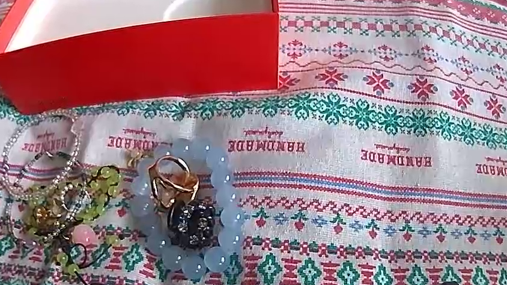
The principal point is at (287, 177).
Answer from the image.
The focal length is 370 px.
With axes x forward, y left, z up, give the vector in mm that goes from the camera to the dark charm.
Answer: (173, 42, -21)
